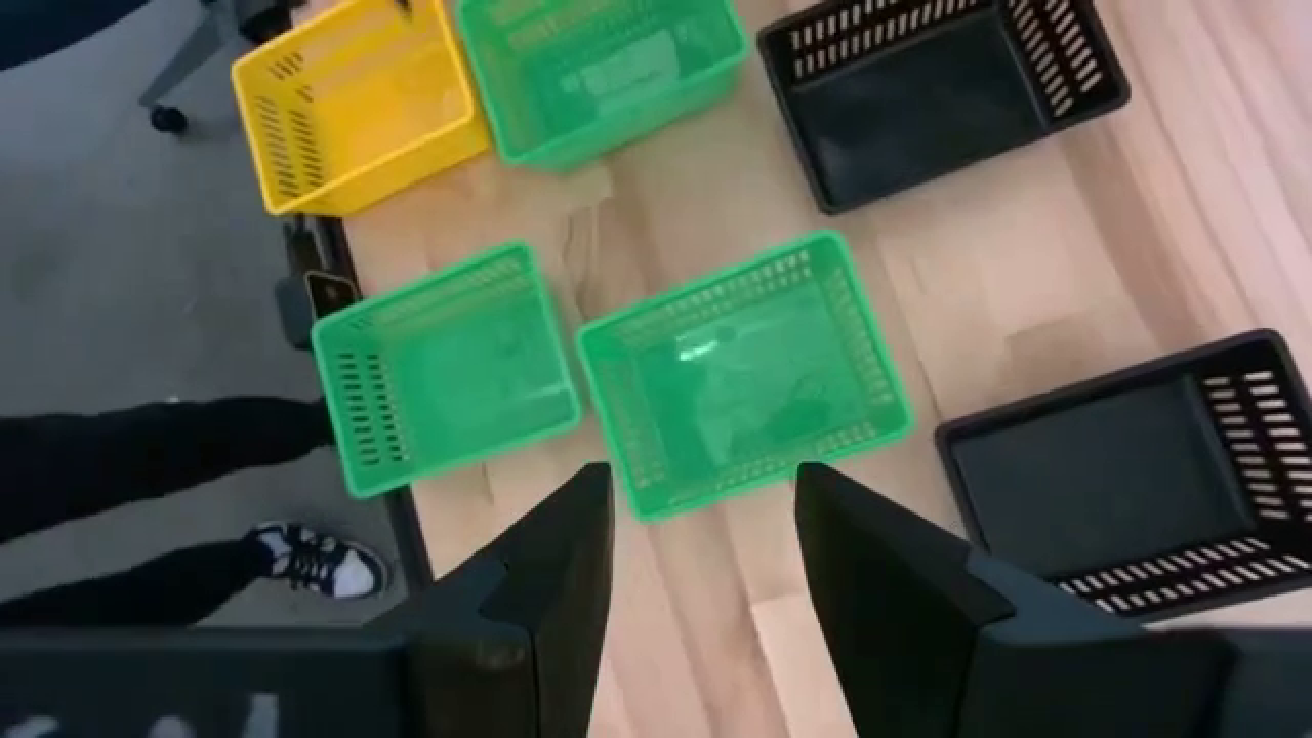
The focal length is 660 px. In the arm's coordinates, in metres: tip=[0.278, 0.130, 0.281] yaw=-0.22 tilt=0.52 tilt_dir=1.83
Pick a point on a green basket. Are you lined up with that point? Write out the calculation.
Green basket: at (745, 380)
Where the gripper would land: (791, 451)
Error right in the image: about -0.027 m
Error up in the image: about 0.042 m
Image right, in the arm's axes = (cos(yaw), sin(yaw)) = (cos(-0.22), sin(-0.22)) = (0.976, -0.218)
Image up, in the arm's axes = (-sin(yaw), cos(yaw)) = (0.218, 0.976)
Move = error right * image right + error up * image up = -0.027 * (0.976, -0.218) + 0.042 * (0.218, 0.976) = (-0.017, 0.047) m
Target = tip + move = (0.278, 0.130) + (-0.017, 0.047) = (0.261, 0.177) m
Distance to move = sqrt((-0.017)^2 + 0.047^2) = 0.050 m
Lined up (within 0.02 m)? 0.050 >= 0.02, so no
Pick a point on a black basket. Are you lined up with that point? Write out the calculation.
Black basket: at (923, 83)
Where the gripper would land: (791, 451)
Error right in the image: about 0.081 m
Error up in the image: about 0.217 m
Image right, in the arm's axes = (cos(yaw), sin(yaw)) = (cos(-0.22), sin(-0.22)) = (0.976, -0.218)
Image up, in the arm's axes = (-sin(yaw), cos(yaw)) = (0.218, 0.976)
Move = error right * image right + error up * image up = 0.081 * (0.976, -0.218) + 0.217 * (0.218, 0.976) = (0.126, 0.194) m
Target = tip + move = (0.278, 0.130) + (0.126, 0.194) = (0.404, 0.324) m
Distance to move = sqrt(0.126^2 + 0.194^2) = 0.231 m
Lined up (within 0.02 m)? 0.231 >= 0.02, so no
